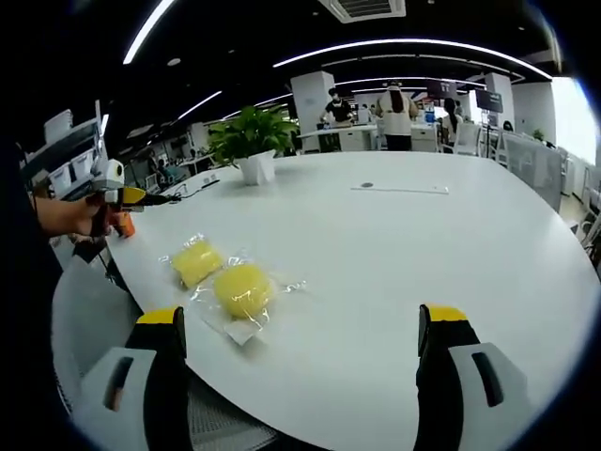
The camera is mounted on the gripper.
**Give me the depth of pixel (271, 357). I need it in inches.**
7.2 in

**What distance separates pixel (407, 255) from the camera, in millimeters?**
283 mm

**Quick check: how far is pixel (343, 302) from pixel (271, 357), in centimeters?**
11.4 cm

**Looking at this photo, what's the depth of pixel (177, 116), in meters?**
4.613 m

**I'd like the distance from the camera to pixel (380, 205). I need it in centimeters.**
44.6 cm

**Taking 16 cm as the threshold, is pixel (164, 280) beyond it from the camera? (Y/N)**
Y

